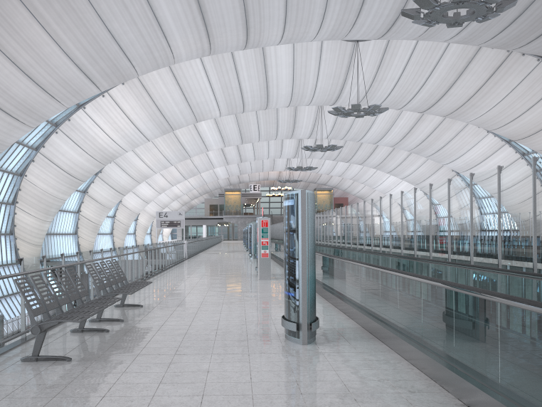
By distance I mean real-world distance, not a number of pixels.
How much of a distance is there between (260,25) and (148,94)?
15736 millimetres

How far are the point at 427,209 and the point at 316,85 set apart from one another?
122 ft

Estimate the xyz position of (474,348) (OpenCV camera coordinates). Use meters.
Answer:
(1.62, 1.16, 5.06)

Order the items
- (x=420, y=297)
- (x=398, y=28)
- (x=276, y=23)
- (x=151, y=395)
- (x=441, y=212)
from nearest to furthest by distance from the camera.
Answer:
(x=151, y=395) < (x=420, y=297) < (x=441, y=212) < (x=276, y=23) < (x=398, y=28)

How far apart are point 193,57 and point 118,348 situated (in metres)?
29.0

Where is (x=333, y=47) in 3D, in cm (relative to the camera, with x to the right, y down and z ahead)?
(428, -1065, 4377)

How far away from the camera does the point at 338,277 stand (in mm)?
11876

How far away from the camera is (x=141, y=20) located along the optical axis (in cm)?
2836

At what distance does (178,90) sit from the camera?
149 ft

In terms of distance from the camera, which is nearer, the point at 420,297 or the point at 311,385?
the point at 311,385

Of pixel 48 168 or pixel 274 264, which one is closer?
pixel 274 264

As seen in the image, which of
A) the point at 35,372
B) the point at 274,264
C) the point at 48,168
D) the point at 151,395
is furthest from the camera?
the point at 48,168

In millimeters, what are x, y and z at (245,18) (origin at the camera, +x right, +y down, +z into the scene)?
(-1199, -8702, 30022)

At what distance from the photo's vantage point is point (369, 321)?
8.55 meters

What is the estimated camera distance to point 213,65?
43.9 meters

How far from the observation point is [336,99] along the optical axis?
50.7 metres

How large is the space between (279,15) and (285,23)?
0.98 meters

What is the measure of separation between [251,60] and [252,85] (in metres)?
2.73

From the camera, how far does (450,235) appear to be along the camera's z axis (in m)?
10.2

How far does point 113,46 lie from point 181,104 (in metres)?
17.6

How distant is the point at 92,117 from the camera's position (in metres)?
44.5

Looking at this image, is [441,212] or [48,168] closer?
[441,212]

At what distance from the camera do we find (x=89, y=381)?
5719 mm
